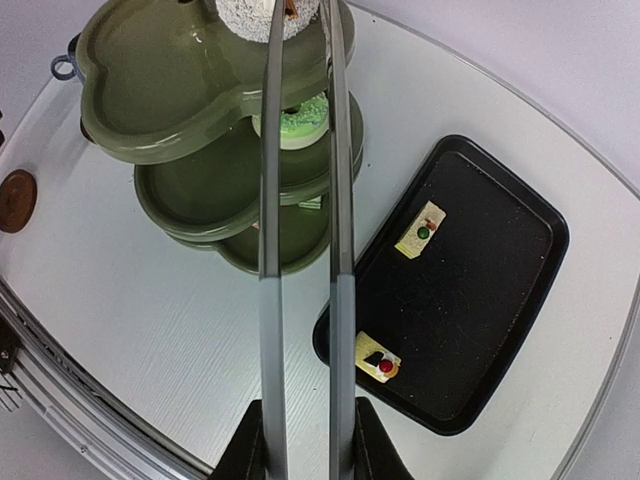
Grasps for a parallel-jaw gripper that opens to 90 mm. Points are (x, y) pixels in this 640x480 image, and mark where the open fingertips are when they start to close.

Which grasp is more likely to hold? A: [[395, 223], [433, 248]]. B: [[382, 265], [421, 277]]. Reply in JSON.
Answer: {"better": "A", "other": "misses"}

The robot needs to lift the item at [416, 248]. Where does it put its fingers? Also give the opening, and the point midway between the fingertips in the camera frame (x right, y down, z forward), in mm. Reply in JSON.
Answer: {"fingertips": [[402, 219], [433, 243]], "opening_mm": 49, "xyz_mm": [129, -11, 409]}

